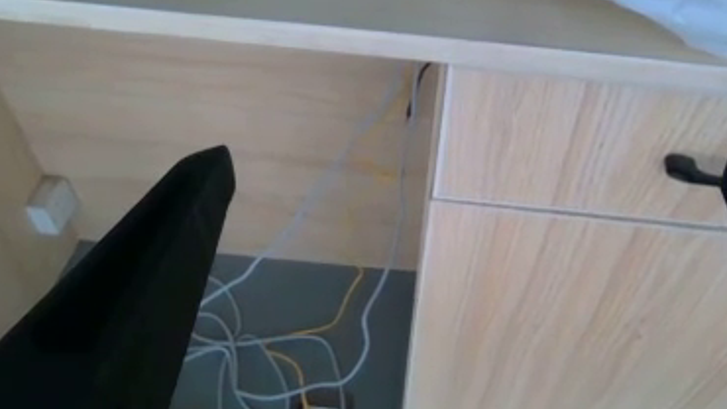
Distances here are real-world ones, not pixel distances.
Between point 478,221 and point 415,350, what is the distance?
0.215m

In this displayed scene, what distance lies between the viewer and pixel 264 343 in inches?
48.40

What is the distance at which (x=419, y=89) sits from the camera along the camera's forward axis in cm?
95.9

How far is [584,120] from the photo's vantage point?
402mm

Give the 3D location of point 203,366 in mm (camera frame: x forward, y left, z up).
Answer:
(1223, 290, -296)

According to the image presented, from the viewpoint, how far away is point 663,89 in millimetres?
375

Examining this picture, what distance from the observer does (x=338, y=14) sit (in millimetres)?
382

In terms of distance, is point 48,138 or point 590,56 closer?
point 590,56

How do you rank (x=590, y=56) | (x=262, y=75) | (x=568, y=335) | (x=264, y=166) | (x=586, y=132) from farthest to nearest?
(x=264, y=166) > (x=262, y=75) > (x=568, y=335) > (x=586, y=132) > (x=590, y=56)

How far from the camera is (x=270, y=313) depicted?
126.4 centimetres

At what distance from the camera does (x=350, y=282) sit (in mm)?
1295

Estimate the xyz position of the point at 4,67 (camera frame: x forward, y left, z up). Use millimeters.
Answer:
(1045, 548, 211)

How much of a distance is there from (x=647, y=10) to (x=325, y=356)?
985 mm

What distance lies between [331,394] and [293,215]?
33.1 centimetres

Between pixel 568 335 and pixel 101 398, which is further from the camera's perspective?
pixel 568 335

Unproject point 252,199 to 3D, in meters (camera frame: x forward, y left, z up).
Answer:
(1.209, 0.200, 0.010)

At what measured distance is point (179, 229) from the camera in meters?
0.101

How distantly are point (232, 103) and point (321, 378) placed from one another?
0.511 meters

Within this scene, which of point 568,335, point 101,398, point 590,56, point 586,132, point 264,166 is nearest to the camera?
point 101,398

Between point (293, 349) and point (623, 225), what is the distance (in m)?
0.852

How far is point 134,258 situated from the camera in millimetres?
95

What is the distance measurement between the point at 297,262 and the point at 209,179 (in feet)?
4.008

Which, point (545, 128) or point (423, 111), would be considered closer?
point (545, 128)
